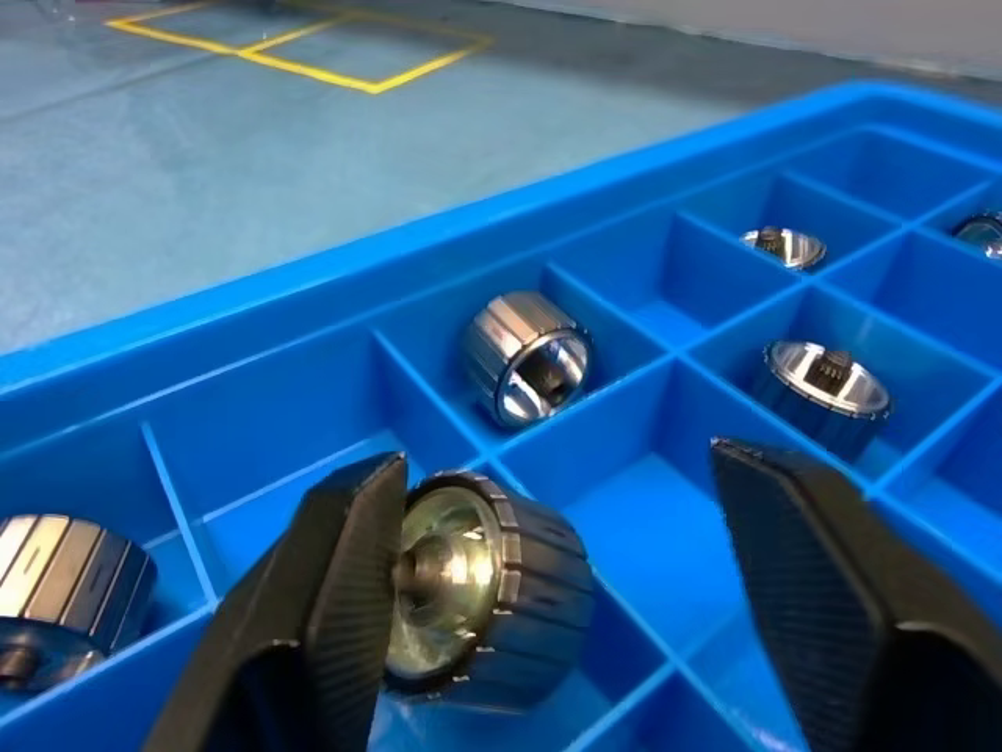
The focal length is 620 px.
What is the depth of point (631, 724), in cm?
11.2
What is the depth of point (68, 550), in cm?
12.1
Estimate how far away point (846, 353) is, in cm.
18.9
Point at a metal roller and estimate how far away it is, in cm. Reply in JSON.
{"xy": [492, 575], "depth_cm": 10.1}
